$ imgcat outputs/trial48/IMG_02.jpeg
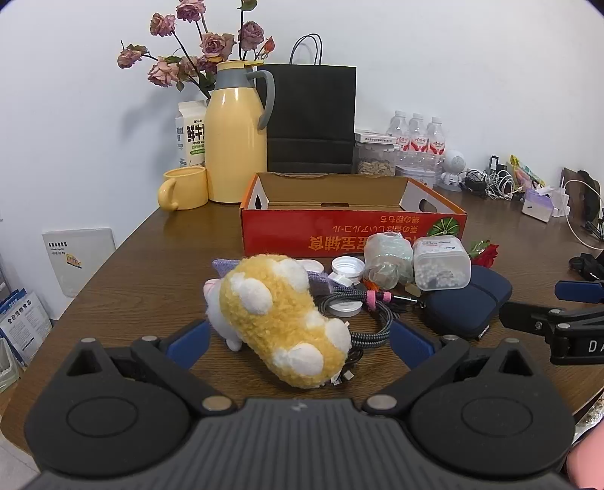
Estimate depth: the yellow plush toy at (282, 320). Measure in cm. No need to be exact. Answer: 17 cm.
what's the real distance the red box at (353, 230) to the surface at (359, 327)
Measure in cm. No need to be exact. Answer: 14 cm.
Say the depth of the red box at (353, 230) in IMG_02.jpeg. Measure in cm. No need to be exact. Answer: 36 cm.
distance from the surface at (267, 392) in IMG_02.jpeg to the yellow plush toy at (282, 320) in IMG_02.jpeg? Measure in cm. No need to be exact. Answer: 7 cm.
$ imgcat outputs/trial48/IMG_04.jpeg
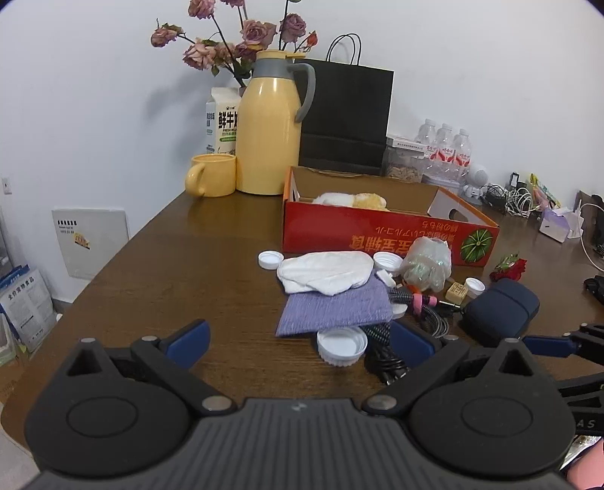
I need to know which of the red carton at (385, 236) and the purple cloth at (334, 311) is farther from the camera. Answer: The red carton.
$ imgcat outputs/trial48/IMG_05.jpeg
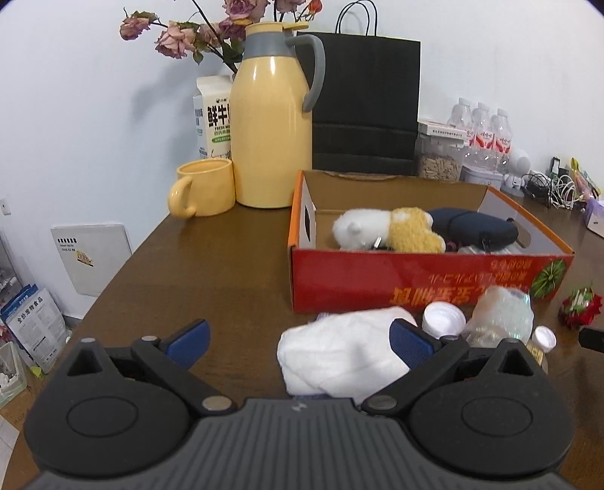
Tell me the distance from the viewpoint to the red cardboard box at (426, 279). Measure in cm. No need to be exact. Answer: 22 cm.
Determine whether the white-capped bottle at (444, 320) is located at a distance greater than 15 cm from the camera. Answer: Yes.
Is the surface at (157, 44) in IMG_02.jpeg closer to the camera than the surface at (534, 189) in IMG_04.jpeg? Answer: Yes.
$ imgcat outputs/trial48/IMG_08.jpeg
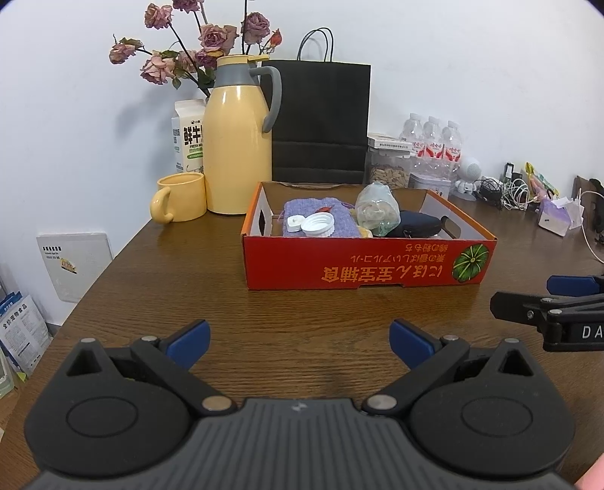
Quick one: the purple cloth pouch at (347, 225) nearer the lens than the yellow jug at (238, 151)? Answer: Yes.
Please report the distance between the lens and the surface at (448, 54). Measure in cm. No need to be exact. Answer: 59 cm.
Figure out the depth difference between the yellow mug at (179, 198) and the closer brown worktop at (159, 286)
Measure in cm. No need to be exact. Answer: 16 cm.
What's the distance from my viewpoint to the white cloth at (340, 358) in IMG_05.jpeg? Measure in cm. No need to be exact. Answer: 19 cm.
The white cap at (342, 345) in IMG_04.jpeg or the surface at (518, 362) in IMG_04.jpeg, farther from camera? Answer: The white cap at (342, 345) in IMG_04.jpeg.
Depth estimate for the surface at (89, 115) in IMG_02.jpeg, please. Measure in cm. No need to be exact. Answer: 66 cm.
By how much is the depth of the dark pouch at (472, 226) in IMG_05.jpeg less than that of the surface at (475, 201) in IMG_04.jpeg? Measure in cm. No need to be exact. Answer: 51 cm.
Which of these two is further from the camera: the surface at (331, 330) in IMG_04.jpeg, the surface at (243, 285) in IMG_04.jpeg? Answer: The surface at (243, 285) in IMG_04.jpeg.
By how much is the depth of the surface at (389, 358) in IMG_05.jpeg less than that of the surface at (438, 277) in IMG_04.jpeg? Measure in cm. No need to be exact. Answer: 10 cm.
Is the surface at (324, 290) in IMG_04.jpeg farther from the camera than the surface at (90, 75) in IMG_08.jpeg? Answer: No.
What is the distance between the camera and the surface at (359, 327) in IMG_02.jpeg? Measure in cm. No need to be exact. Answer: 27 cm.
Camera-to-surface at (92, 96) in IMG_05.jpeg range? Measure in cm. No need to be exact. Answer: 56 cm.
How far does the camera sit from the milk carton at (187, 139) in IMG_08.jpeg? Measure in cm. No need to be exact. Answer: 53 cm.
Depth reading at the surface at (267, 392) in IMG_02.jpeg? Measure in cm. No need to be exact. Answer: 20 cm.
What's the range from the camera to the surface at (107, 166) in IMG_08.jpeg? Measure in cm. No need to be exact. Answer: 70 cm.
